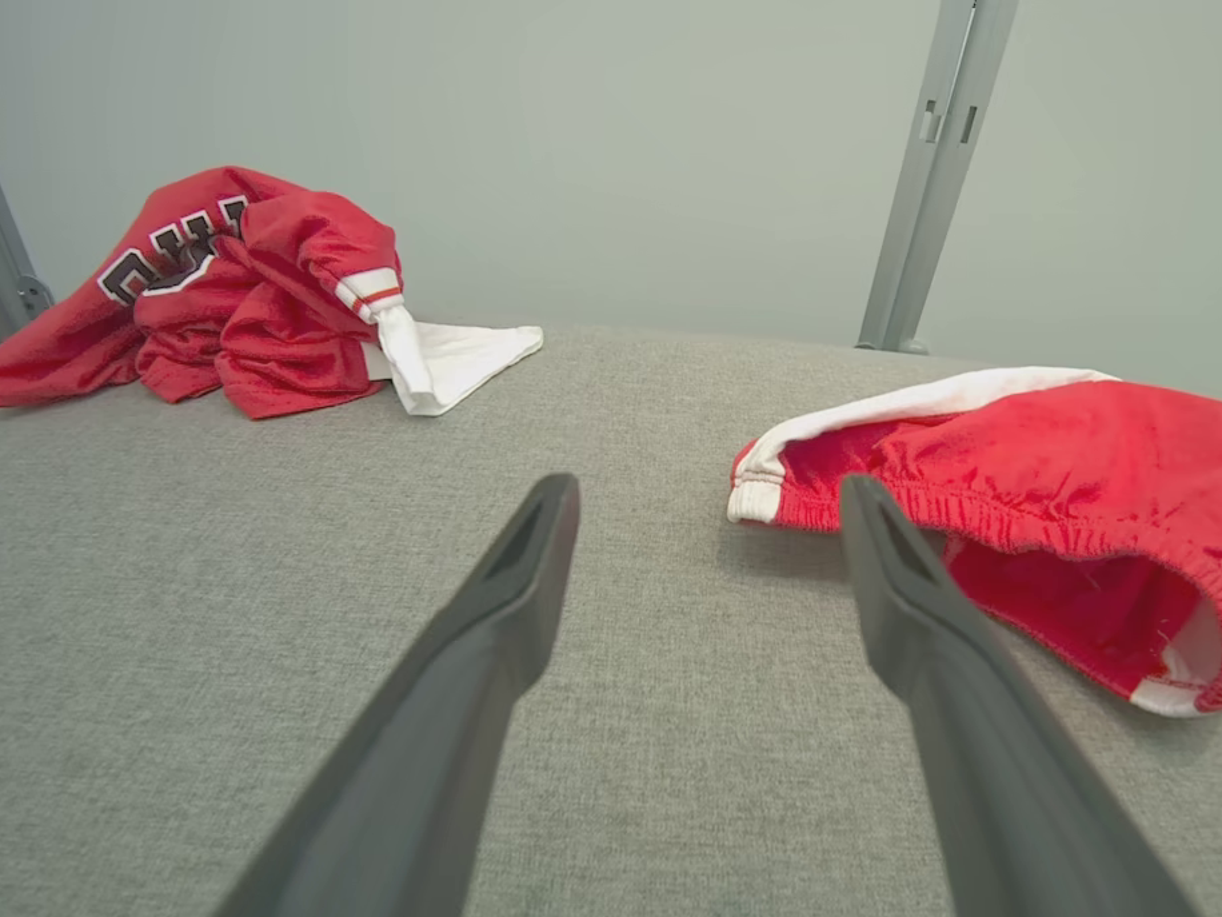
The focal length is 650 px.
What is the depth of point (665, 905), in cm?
15.9
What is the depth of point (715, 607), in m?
0.23
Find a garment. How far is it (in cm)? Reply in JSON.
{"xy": [1154, 542], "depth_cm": 19.3}
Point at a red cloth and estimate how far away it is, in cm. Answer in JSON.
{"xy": [206, 311], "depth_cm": 30.8}
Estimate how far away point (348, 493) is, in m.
0.26
